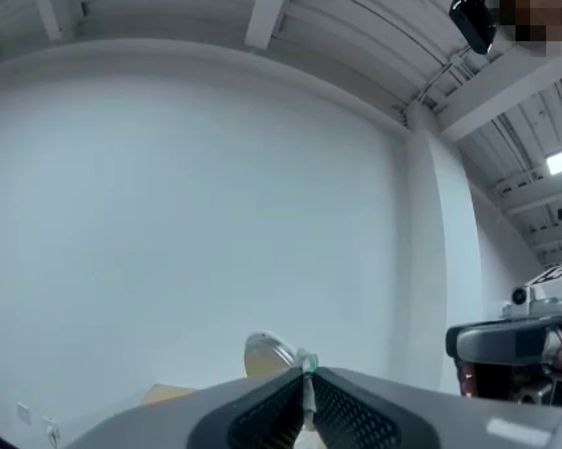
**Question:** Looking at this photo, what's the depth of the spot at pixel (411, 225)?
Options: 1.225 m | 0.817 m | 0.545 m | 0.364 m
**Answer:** 1.225 m

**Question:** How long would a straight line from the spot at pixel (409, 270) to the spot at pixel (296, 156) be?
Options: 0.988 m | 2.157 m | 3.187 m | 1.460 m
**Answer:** 0.988 m

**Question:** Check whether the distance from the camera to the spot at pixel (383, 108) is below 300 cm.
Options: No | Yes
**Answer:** Yes

